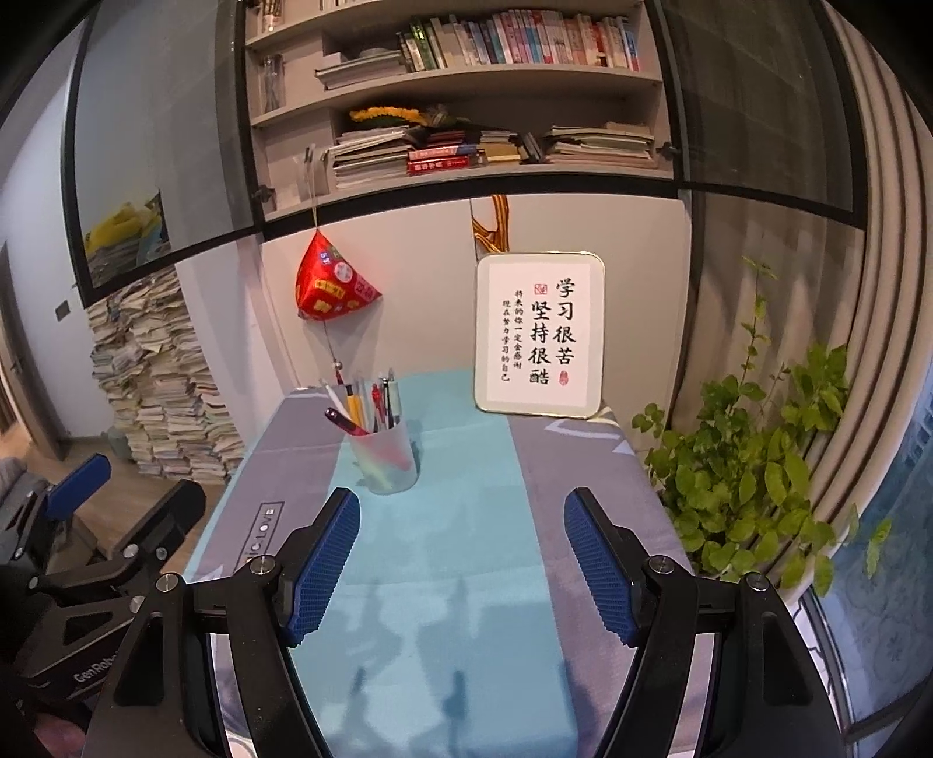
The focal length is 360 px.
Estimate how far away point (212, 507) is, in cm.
109.5
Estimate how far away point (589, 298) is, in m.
0.479
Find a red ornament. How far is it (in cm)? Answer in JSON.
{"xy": [328, 288], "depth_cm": 66.5}
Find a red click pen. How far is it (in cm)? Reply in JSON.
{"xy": [332, 414], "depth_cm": 37.1}
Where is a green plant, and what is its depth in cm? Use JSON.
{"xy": [733, 483], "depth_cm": 50.9}
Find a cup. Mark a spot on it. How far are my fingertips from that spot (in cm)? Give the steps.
Where the fingertips would meet: pixel (466, 497), depth: about 12.9 cm
Cup: pixel (383, 456), depth: about 39.8 cm
Forward = object depth - fingertip depth = 39.8 - 12.9 = 26.9 cm
Right of the fingertips: about -9.2 cm
Down from the fingertips: about 3.0 cm
Straight-line distance = sqrt(forward^2 + right^2 + down^2) = sqrt(26.9^2 + (-9.2)^2 + 3.0^2) = 28.6 cm
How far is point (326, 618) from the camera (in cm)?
28.3
